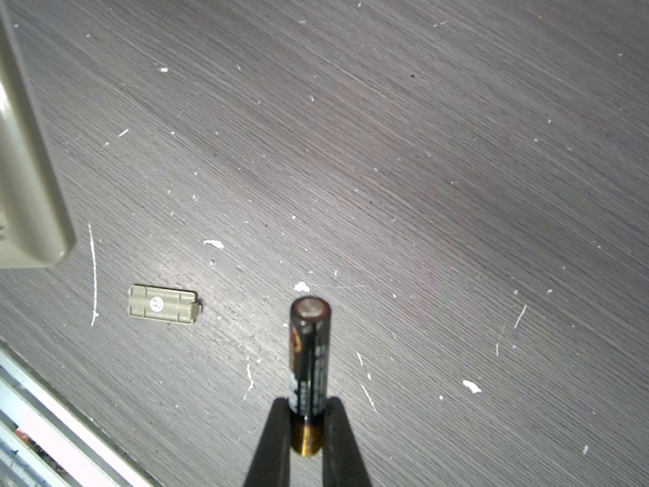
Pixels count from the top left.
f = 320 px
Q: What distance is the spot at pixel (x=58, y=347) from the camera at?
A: About 263 mm from the camera.
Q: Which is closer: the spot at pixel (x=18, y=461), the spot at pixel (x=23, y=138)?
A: The spot at pixel (x=23, y=138).
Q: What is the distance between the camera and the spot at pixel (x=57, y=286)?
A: It's about 261 mm away.
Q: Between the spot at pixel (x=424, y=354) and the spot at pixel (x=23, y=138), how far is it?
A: About 245 mm, straight-line.
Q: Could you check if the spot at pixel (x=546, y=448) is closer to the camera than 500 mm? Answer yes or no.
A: yes
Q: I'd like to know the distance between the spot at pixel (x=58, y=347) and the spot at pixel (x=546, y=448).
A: Just about 381 mm.
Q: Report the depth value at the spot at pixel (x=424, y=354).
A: It's about 240 mm away.
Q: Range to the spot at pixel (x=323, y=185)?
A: The spot at pixel (x=323, y=185) sits about 239 mm away.
